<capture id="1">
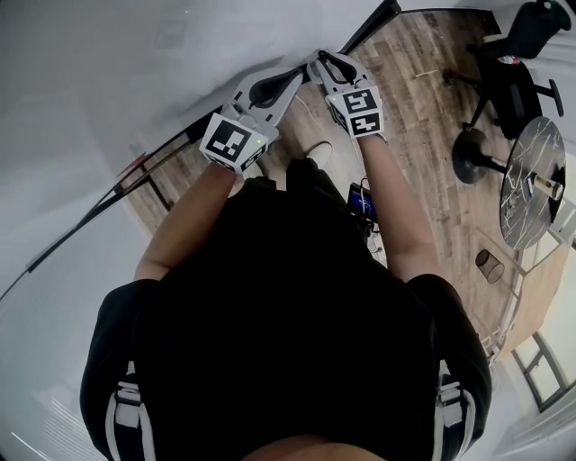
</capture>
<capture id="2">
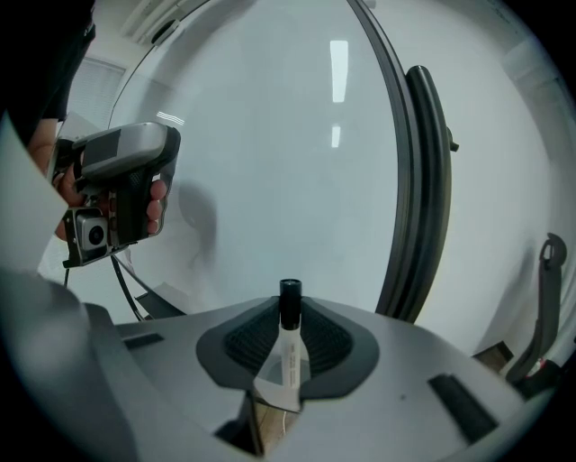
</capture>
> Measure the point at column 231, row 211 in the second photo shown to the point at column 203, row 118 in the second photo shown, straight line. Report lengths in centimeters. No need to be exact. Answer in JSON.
{"estimate_cm": 16}
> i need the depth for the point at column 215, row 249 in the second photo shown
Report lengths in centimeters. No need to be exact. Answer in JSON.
{"estimate_cm": 19}
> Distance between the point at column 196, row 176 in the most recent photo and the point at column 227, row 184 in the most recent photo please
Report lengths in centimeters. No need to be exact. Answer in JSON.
{"estimate_cm": 6}
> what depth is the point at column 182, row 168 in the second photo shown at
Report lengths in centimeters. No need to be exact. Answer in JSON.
{"estimate_cm": 17}
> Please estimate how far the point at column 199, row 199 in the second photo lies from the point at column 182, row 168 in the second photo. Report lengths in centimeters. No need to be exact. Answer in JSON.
{"estimate_cm": 6}
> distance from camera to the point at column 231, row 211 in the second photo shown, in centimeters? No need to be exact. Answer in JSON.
{"estimate_cm": 18}
